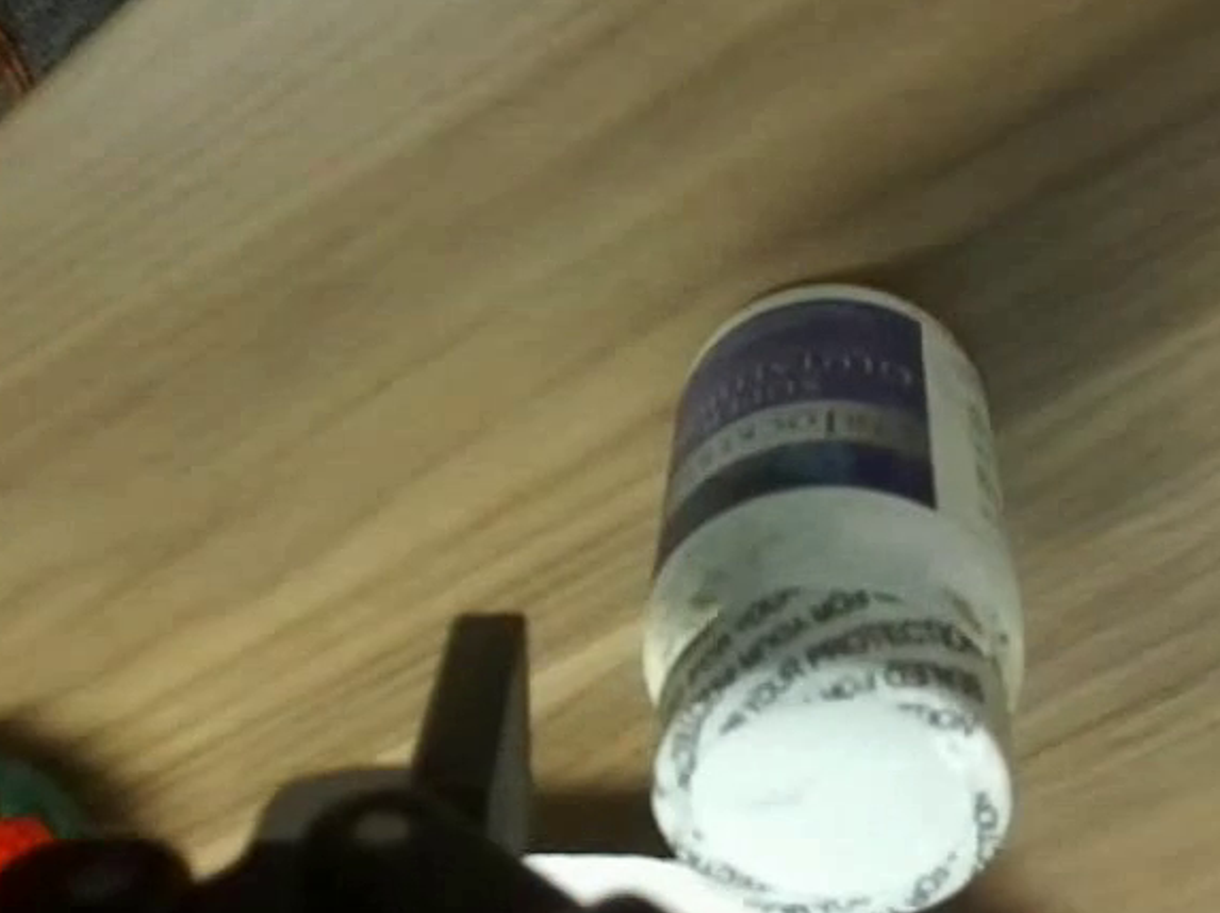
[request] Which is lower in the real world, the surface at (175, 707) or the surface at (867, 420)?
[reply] the surface at (175, 707)
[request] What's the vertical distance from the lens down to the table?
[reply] about 8.2 inches
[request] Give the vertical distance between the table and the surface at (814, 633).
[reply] about 3.1 inches
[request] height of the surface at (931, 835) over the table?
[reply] about 3.3 inches
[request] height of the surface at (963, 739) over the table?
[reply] about 3.3 inches
